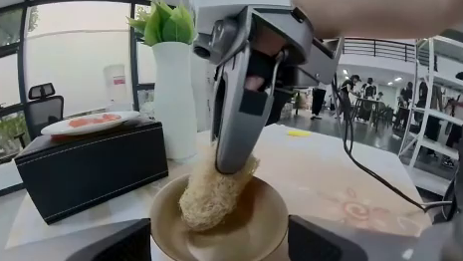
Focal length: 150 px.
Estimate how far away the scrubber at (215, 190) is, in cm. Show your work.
Real size ≈ 5.4 cm
Endpoints: (189, 178), (238, 201)
Apparent size = √((238 - 189)² + (201 - 178)²) = 54 px
Distance = focal length · real size / apparent size = 150 · 5.4 / 54 = 15.0 cm
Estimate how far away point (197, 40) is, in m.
0.133
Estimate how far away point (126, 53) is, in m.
1.959
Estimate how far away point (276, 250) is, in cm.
12.5
